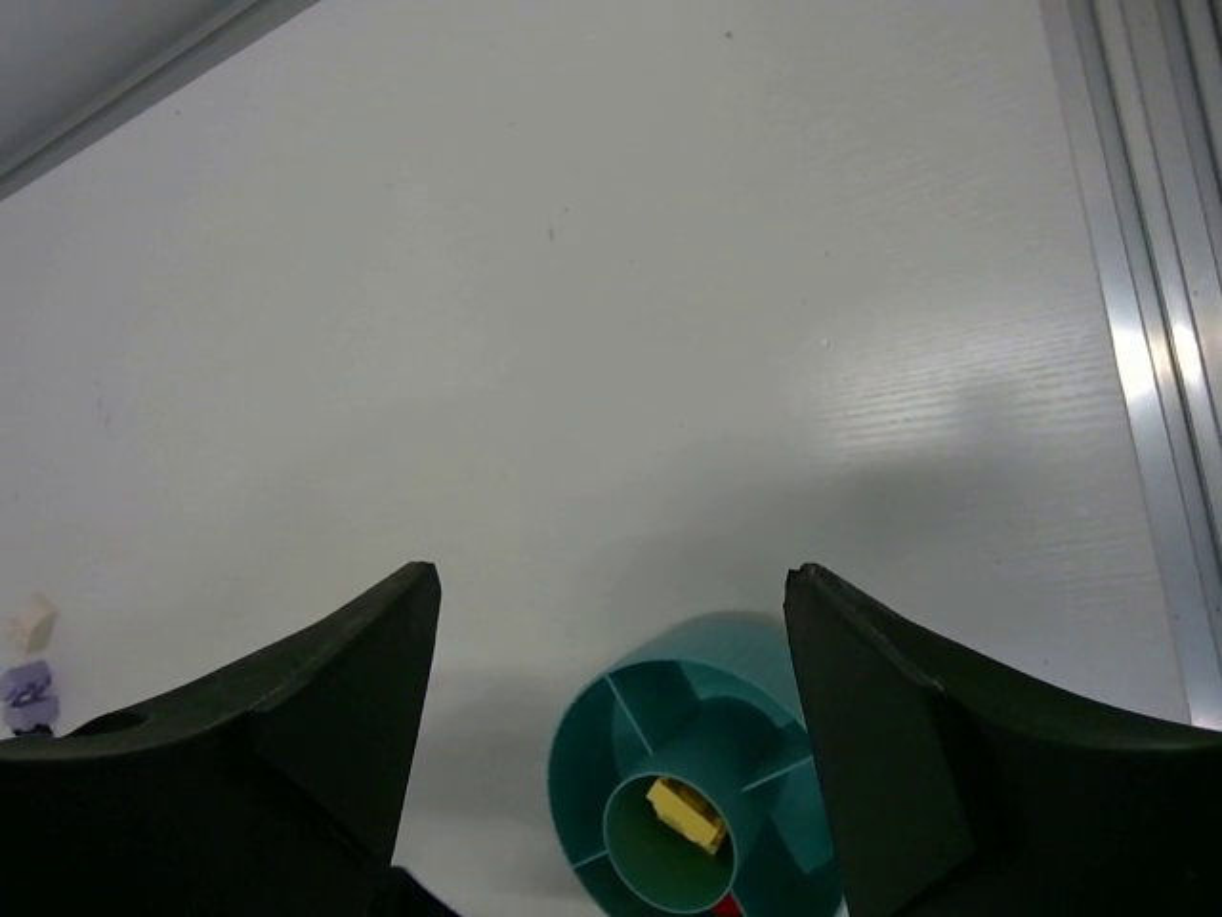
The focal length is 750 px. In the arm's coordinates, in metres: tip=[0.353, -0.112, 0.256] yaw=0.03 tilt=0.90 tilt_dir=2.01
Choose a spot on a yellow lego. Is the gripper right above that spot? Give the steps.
Yellow lego: pixel (680, 807)
Spot straight below the gripper: (844, 482)
Error right in the image ≈ -0.044 m
Error up in the image ≈ -0.128 m
Image right, in the arm's axes = (cos(yaw), sin(yaw)) = (cos(0.03), sin(0.03)) = (1.000, 0.030)
Image up, in the arm's axes = (-sin(yaw), cos(yaw)) = (-0.030, 1.000)
Move = error right × image right + error up × image up = -0.044 × (1.000, 0.030) + (-0.128) × (-0.030, 1.000) = (-0.040, -0.129) m
Target = tip + move = (0.353, -0.112) + (-0.040, -0.129) = (0.313, -0.241) m
Length of the move = √((-0.040)² + (-0.129)²) = 0.135 m
Lined up (within 0.02 m)? 0.135 ≥ 0.02, so no
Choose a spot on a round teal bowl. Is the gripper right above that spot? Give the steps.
Round teal bowl: pixel (697, 707)
Spot straight below the gripper: (844, 482)
Error right in the image ≈ -0.069 m
Error up in the image ≈ -0.119 m
Image right, in the arm's axes = (cos(yaw), sin(yaw)) = (cos(0.03), sin(0.03)) = (1.000, 0.030)
Image up, in the arm's axes = (-sin(yaw), cos(yaw)) = (-0.030, 1.000)
Move = error right × image right + error up × image up = -0.069 × (1.000, 0.030) + (-0.119) × (-0.030, 1.000) = (-0.065, -0.121) m
Target = tip + move = (0.353, -0.112) + (-0.065, -0.121) = (0.288, -0.233) m
Length of the move = √((-0.065)² + (-0.121)²) = 0.137 m
Lined up (within 0.02 m)? 0.137 ≥ 0.02, so no
